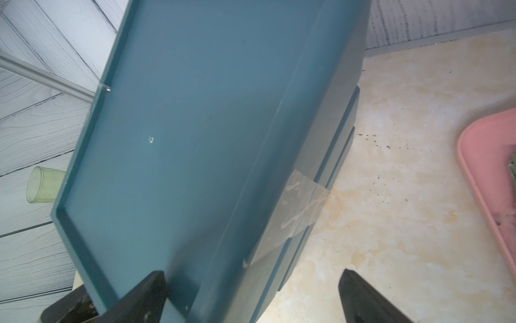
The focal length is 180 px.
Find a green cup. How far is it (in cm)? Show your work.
Location: (45, 178)
Edges: (42, 202), (48, 168)
Span in the image = √((48 - 42)² + (202 - 168)²) = 35 px
True span ≈ 7.9 cm
Depth = focal length × true span / span in the image = 180 × 7.9 / 35 = 40.6 cm
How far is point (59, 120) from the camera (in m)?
0.54
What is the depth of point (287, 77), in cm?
8.2
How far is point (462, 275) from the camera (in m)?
0.20
